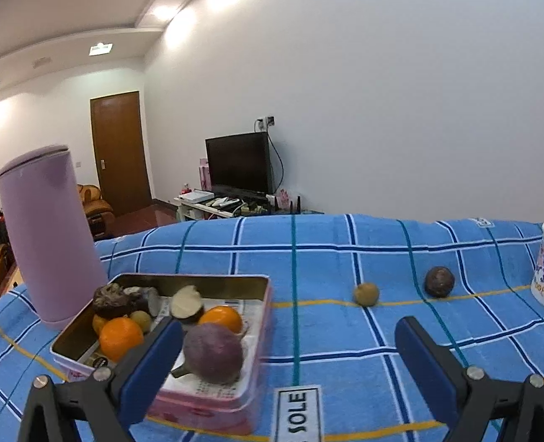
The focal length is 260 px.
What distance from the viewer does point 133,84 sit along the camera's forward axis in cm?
349.3

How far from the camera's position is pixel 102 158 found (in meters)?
3.428

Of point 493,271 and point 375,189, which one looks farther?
point 375,189

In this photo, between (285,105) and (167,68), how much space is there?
2286 millimetres

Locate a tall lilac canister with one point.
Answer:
(50,235)

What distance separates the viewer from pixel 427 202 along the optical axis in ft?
3.689

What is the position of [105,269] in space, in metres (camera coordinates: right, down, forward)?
(-0.290, 0.076, 0.371)

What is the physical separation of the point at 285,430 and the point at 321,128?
5.115 ft

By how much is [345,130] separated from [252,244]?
49.29 inches

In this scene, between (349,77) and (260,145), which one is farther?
(260,145)

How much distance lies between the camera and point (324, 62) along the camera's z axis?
1.317 metres

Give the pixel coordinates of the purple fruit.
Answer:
(212, 353)

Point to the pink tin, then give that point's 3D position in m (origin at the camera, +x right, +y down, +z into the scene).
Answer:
[211, 403], at (-0.038, 0.106, 0.120)

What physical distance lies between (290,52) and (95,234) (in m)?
2.842

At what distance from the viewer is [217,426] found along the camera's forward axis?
12.9 cm

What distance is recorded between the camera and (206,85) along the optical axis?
88.32 inches

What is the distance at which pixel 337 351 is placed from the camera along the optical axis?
0.659ft

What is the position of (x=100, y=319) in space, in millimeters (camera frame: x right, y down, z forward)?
(-185, 98, 214)

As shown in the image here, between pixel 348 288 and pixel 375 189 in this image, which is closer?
pixel 348 288

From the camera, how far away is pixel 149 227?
3116 millimetres
